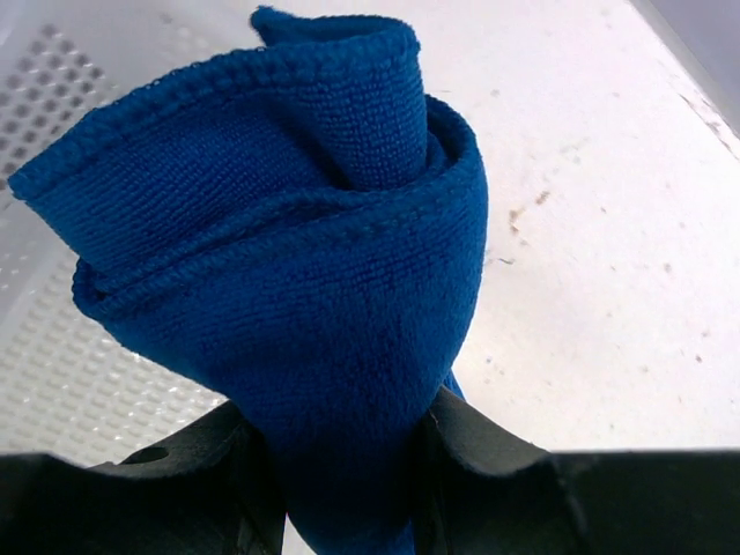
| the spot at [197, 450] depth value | 0.073 metres |
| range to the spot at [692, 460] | 0.033 metres |
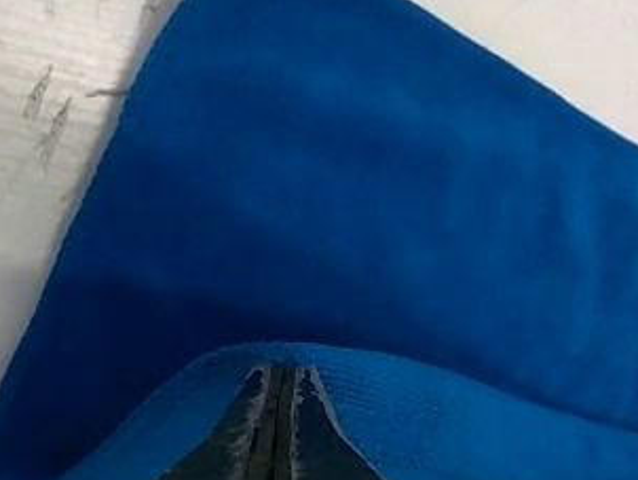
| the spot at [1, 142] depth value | 0.202 metres |
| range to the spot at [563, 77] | 0.293 metres |
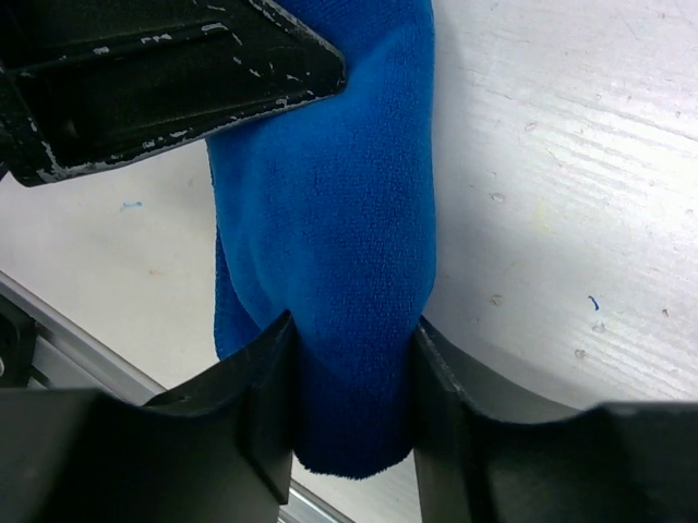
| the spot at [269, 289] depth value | 0.132 metres |
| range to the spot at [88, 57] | 0.098 metres |
